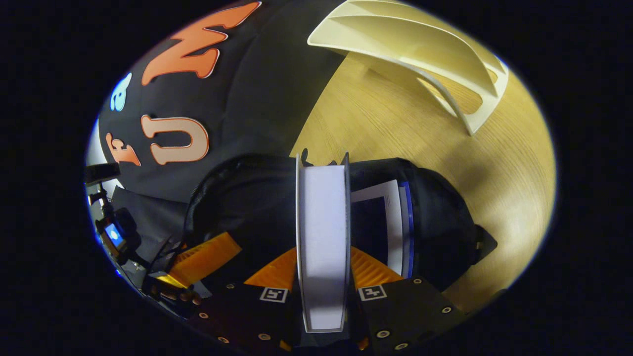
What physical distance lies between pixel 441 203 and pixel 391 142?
14.4 cm

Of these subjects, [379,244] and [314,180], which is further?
[379,244]

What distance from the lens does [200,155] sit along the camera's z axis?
543 millimetres

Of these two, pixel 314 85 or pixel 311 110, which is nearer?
pixel 314 85

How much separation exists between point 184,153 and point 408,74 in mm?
795

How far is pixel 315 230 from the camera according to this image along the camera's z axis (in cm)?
11.4

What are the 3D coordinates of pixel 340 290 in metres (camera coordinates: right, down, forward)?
(0.018, 0.099, 0.099)

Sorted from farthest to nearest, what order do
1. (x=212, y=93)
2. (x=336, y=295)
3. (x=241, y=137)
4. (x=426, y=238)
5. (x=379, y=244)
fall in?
(x=241, y=137) > (x=212, y=93) > (x=379, y=244) > (x=426, y=238) > (x=336, y=295)

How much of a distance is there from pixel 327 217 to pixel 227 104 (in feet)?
1.710

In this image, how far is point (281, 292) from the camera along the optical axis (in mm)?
64

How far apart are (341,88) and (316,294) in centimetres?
50.8

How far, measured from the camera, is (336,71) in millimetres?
406

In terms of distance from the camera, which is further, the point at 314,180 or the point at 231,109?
the point at 231,109

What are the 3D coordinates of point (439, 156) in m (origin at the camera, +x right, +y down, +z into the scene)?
(0.161, -0.038, 0.162)

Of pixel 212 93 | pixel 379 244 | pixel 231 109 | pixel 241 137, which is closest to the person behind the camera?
pixel 379 244

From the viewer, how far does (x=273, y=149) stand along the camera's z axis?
697 mm

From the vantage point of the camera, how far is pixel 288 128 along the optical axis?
1.997ft

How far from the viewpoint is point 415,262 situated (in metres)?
0.154

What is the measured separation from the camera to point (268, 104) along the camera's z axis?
465 millimetres

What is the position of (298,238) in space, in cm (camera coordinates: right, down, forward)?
(-1.4, 4.7, 11.0)

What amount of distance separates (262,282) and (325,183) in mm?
94

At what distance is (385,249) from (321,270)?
0.412ft

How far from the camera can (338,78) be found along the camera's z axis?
0.398 m
